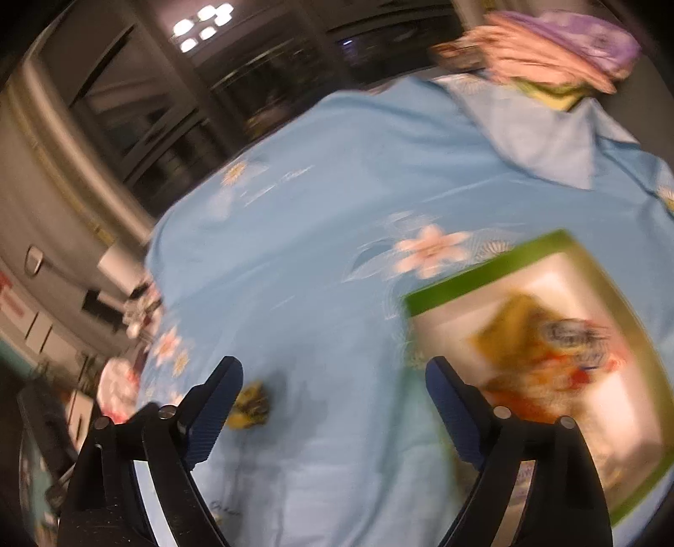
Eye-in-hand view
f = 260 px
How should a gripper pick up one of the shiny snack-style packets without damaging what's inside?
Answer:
Pinch an edge gently, without crushing it
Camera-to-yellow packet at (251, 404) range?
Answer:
29.0 cm
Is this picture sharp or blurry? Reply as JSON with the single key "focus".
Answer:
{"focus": "blurry"}
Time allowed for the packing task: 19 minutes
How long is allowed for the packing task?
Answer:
The packing task is allowed 19 minutes.
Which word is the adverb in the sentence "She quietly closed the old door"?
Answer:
Quietly
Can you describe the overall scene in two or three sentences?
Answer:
A black two-fingered gripper hovers over a blue, flower-patterned cloth. An open box with a green rim holds some colourful packets, and a small yellow and dark item lies on the cloth nearby. Folded fabrics are piled at the far side, and dark windows reflect some bright lights.
